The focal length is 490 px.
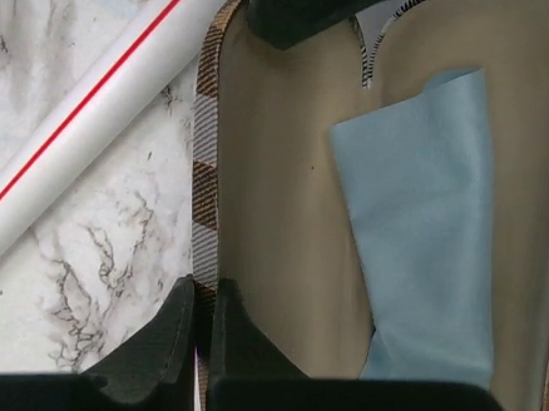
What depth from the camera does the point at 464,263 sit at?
0.144 m

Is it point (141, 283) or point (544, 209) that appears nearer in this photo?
point (544, 209)

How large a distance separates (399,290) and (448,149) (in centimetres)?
4.4

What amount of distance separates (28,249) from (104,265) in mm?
44

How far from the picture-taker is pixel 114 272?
0.224 m

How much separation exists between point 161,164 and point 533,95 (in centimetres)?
13.8

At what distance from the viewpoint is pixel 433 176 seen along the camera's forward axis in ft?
0.485

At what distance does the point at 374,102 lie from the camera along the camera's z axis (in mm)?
158

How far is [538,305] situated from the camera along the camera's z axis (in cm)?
13.9

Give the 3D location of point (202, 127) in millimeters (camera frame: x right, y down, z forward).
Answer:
(-18, -19, 122)

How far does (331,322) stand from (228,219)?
58mm

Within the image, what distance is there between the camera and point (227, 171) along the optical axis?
127 mm

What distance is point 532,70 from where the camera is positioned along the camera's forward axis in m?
0.132

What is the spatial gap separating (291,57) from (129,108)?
0.074 meters

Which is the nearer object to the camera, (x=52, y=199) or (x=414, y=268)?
(x=414, y=268)

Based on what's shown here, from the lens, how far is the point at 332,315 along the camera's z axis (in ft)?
0.540

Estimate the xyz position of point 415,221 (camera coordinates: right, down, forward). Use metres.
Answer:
(0.042, 0.005, 0.151)

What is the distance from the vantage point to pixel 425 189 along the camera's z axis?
14.9cm

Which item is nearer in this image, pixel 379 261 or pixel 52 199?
pixel 379 261

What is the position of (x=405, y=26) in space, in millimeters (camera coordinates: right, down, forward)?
(37, -51, 145)

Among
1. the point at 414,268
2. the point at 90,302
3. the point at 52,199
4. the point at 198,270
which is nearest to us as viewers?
the point at 198,270

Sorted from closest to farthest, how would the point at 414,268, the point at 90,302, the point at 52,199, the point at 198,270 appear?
the point at 198,270 < the point at 414,268 < the point at 52,199 < the point at 90,302

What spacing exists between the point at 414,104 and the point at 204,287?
0.081 metres
